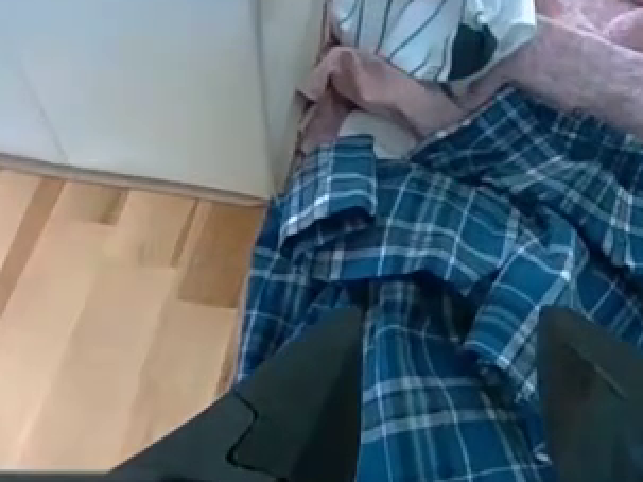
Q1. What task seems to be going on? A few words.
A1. Handling or picking up clothes

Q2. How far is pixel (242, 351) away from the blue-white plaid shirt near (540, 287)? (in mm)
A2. 160 millimeters or so.

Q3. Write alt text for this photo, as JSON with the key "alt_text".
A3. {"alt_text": "Two dark gripper fingers over a crumpled blue plaid garment, with pink fabric behind it and a wooden floor to the left."}

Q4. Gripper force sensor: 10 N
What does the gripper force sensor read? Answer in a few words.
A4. 10 N

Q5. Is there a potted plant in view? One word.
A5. No

